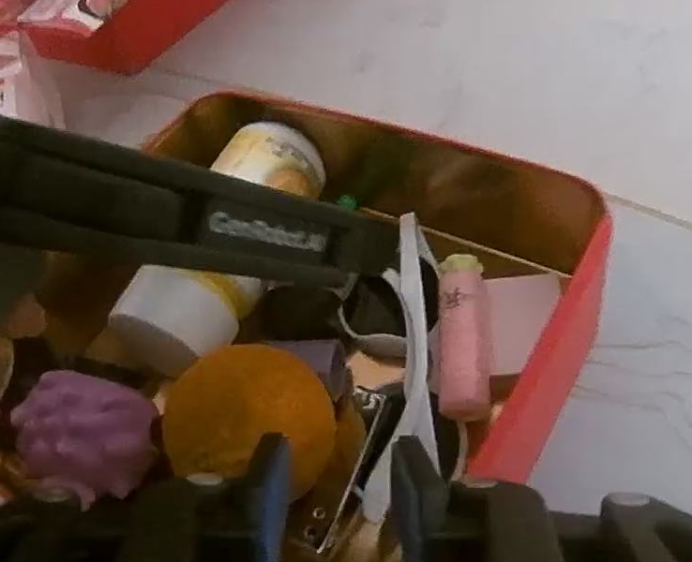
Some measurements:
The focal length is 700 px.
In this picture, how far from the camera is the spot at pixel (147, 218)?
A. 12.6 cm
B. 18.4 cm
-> A
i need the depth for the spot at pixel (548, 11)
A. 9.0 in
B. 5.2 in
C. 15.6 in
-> C
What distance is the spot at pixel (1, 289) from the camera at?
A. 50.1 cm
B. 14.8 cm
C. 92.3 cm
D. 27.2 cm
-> B
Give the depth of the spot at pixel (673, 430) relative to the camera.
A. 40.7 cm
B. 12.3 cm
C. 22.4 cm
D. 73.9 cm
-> C
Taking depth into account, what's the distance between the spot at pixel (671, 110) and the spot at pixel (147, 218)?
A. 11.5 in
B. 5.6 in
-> A
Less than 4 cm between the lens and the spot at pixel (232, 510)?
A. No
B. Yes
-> A
